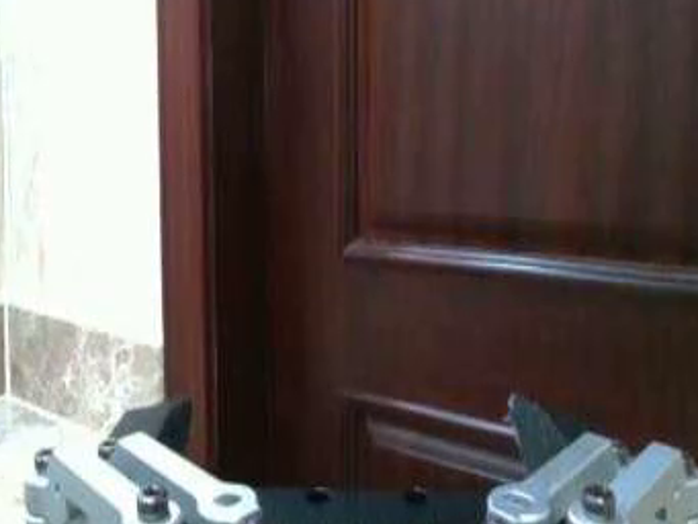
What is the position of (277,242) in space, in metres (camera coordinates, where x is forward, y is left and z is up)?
(0.850, 0.091, 0.020)

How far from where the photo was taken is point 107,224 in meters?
0.89

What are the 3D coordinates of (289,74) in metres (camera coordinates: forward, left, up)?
(0.819, 0.074, 0.175)

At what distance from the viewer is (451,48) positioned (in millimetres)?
704

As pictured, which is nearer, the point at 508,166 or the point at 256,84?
the point at 508,166

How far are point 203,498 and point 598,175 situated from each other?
57.7 centimetres

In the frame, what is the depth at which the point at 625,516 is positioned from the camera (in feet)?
0.47

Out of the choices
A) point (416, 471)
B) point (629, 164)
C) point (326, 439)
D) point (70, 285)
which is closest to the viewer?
point (629, 164)

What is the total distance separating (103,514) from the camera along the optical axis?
135 millimetres

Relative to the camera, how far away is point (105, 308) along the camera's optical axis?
2.951 ft

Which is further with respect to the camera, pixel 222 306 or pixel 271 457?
pixel 271 457

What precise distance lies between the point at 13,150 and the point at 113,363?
33.6cm

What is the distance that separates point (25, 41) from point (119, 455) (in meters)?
0.98

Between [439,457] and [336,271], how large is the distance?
19.7 cm

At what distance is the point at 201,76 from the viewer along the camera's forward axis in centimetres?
75.8

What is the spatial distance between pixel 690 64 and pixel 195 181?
51.4 centimetres

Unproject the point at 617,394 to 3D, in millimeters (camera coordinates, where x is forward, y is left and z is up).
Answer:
(648, -252, -92)

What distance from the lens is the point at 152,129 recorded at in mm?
840

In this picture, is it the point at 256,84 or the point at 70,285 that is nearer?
the point at 256,84

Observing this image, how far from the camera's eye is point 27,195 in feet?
3.25

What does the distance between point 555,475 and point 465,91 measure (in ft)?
1.91

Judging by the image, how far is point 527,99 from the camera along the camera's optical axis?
2.188 ft

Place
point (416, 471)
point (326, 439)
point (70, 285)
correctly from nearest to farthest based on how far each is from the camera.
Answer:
point (416, 471) < point (326, 439) < point (70, 285)
